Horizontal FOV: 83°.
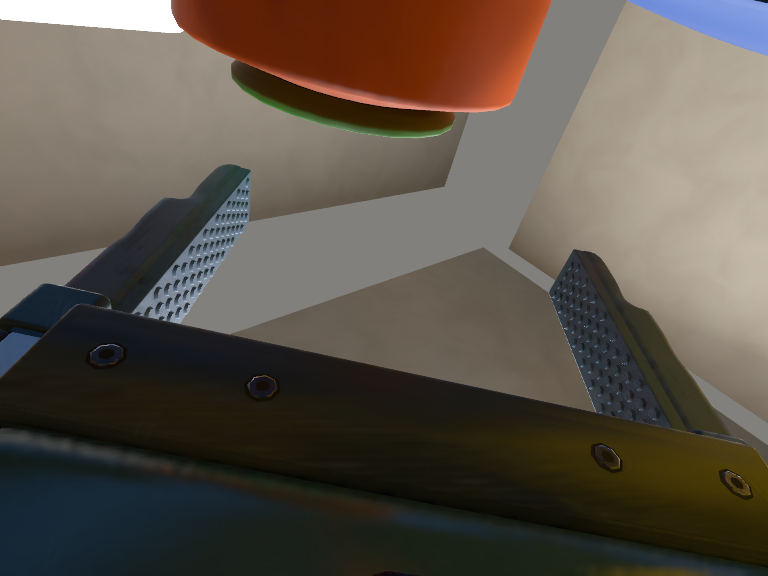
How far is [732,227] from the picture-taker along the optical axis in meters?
2.265

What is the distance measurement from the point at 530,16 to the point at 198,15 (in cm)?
7.1

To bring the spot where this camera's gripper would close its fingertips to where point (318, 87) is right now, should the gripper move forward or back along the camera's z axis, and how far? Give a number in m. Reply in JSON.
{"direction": "back", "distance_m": 0.060}

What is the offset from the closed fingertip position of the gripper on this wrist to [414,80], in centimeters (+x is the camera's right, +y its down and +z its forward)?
(-0.3, -2.4, -6.2)

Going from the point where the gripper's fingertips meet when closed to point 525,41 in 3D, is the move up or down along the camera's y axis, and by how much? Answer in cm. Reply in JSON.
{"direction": "up", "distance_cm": 3.8}

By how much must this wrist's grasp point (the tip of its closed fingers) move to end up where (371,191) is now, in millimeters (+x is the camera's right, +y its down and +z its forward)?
(-105, -723, 3205)

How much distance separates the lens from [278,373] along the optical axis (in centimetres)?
6.2

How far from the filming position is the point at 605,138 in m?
2.599

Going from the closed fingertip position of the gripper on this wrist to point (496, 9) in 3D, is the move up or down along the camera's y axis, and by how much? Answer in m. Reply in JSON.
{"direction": "up", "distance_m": 0.037}

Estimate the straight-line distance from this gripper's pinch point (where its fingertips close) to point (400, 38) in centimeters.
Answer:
7.4

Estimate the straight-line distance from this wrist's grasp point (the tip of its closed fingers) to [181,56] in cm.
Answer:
229.5

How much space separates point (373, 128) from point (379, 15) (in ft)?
0.097

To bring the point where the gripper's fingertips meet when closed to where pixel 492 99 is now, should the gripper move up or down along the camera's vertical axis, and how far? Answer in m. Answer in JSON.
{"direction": "up", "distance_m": 0.026}

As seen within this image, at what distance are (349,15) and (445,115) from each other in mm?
50

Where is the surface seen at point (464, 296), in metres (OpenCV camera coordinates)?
(0.583, 0.062, 3.162)

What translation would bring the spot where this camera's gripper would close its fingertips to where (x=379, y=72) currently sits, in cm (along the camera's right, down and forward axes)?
(-1.0, -2.5, -6.4)

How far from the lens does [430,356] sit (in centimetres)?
259.0

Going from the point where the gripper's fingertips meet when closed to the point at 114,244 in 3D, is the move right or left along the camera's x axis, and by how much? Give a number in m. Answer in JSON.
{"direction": "left", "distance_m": 0.068}

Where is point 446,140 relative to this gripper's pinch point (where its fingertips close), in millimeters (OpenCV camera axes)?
(505, -1195, 3440)

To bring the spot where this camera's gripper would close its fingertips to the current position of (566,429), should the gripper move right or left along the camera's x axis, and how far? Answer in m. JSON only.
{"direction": "right", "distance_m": 0.019}
